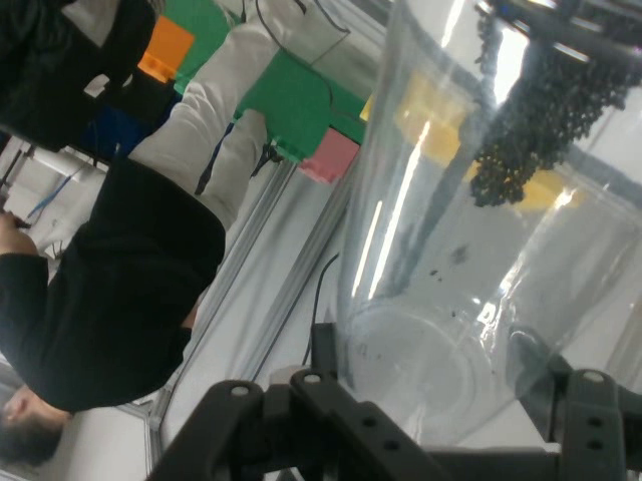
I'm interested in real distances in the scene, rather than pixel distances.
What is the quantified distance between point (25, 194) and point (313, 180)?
1.64 metres

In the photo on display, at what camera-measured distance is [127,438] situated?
402.2 centimetres

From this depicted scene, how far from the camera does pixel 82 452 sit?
3870 millimetres

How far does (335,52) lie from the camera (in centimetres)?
219.5

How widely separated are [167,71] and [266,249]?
1.32 m

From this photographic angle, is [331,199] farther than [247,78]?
Yes

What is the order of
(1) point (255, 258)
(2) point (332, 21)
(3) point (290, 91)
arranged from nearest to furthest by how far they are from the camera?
(2) point (332, 21) → (3) point (290, 91) → (1) point (255, 258)

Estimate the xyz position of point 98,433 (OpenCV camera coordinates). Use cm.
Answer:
(-145.1, 126.3, 400.1)

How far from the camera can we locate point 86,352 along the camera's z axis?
141.6cm

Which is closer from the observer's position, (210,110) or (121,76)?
(121,76)

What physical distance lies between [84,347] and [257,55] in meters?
0.97

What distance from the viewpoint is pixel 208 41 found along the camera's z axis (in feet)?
7.08

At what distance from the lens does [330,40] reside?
214.0cm

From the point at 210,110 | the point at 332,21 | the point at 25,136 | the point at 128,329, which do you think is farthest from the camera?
the point at 210,110

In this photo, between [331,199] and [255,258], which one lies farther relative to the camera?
[255,258]

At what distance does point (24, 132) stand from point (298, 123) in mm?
1297

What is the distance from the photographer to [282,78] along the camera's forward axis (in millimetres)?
2345

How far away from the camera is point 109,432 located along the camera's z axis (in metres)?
4.03

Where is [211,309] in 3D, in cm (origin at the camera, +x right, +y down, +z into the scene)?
(-66.1, 41.3, 365.2)

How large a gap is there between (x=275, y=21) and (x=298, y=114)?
592mm

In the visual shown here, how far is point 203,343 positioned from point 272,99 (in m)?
1.71

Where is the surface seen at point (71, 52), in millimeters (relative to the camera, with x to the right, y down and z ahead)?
(-484, -366, 1189)

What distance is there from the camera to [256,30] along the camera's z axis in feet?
5.99
